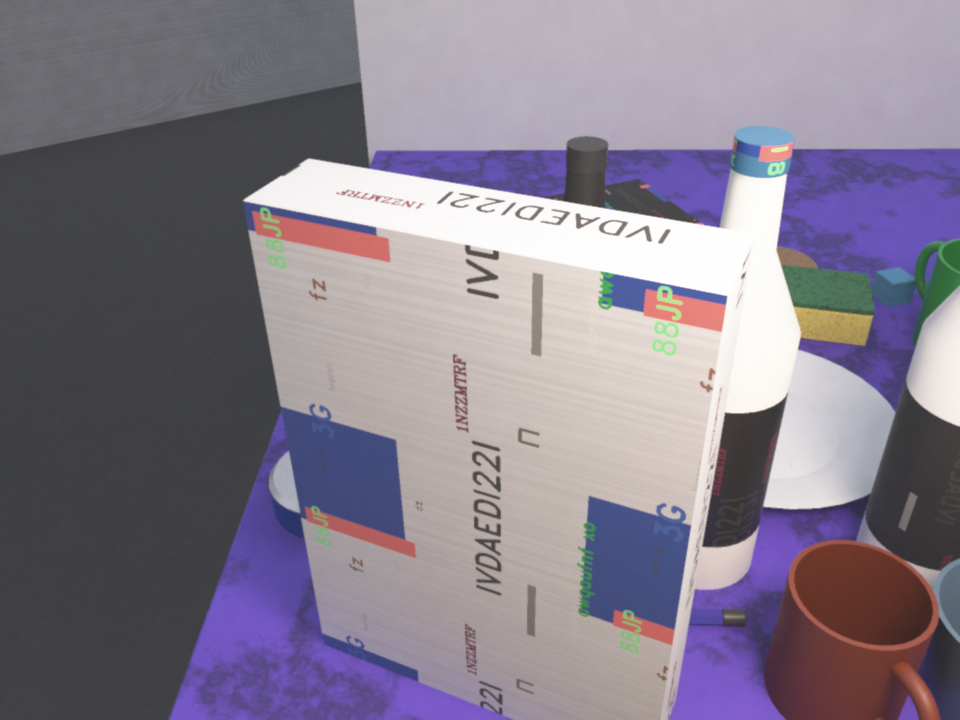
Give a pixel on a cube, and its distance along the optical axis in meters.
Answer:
(893, 287), 0.879 meters

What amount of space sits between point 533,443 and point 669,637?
0.120 m

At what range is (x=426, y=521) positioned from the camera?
0.460 metres

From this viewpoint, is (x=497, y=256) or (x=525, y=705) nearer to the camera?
(x=497, y=256)

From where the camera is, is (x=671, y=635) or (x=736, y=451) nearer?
(x=671, y=635)

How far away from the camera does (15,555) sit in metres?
1.551

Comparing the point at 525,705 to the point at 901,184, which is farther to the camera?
the point at 901,184

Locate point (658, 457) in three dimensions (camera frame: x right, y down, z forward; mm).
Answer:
(74, 41, 373)

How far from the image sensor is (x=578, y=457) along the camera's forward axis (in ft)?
1.286

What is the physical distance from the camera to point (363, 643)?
1.798 ft

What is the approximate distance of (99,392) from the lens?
194.3cm

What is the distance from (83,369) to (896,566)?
188.7 centimetres

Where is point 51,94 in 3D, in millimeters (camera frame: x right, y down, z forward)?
(-1487, -921, 3106)

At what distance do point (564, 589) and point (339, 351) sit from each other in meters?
0.161

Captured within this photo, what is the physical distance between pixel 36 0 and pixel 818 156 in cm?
274.2

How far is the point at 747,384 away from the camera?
50.4cm

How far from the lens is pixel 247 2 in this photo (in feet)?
10.879

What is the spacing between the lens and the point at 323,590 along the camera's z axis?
535 millimetres
